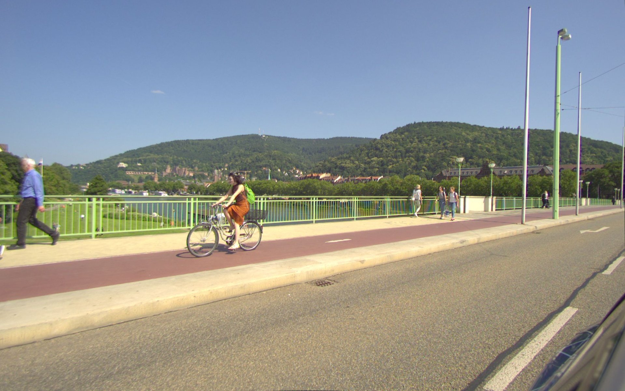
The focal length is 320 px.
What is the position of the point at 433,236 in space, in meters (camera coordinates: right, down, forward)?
(3.84, 1.33, 9.90)

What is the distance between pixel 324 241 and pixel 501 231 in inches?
288

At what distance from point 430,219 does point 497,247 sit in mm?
6305

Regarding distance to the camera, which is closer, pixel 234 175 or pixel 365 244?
pixel 234 175

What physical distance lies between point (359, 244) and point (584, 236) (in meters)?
9.83

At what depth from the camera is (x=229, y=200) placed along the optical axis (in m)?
7.00

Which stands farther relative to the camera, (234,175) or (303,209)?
(303,209)

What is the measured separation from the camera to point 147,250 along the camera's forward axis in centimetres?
682

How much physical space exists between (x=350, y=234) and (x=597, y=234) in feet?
34.8

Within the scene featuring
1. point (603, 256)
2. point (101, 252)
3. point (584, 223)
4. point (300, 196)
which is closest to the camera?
point (101, 252)

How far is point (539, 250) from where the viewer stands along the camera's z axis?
890 cm

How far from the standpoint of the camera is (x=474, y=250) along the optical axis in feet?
29.2

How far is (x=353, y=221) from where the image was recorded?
13.7 m

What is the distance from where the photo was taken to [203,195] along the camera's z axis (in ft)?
32.2

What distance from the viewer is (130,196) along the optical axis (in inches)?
336

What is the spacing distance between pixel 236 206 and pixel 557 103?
21065 millimetres

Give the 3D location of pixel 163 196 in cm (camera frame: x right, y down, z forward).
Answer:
(-407, 13, 911)

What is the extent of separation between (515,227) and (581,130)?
15.9m

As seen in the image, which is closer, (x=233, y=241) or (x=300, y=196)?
(x=233, y=241)

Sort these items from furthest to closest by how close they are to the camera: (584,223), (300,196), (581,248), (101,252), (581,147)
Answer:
(581,147) > (584,223) > (300,196) > (581,248) > (101,252)

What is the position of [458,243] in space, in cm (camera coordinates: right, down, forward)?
(436, 144, 939)

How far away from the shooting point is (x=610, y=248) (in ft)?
31.0

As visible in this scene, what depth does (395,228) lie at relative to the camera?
38.5 feet
